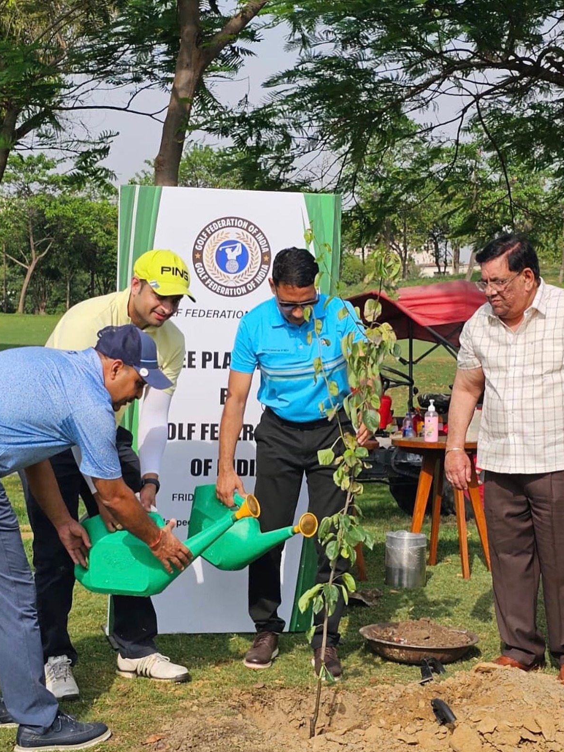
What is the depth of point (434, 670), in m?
4.582
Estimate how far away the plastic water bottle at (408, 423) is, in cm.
803.9
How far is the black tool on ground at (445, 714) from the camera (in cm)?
382.0
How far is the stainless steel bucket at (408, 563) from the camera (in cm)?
635.2
